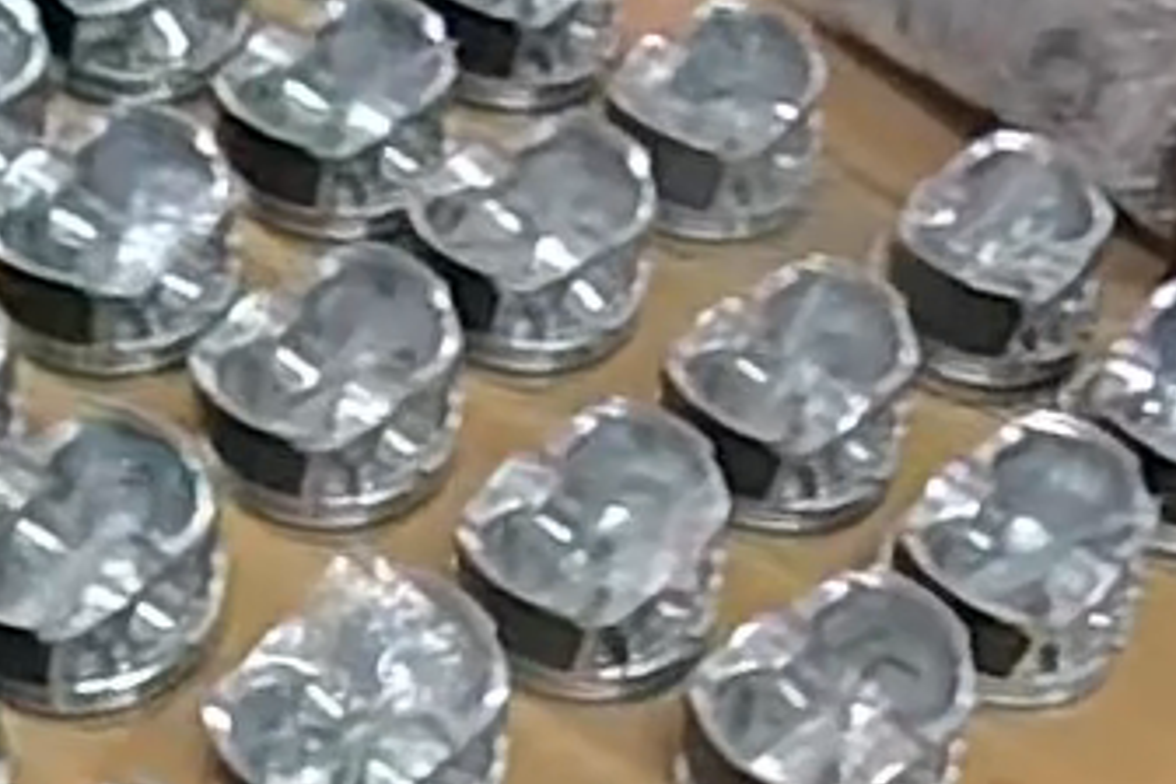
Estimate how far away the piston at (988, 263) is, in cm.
72.1
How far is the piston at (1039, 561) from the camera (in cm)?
63.4
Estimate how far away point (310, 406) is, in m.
0.630
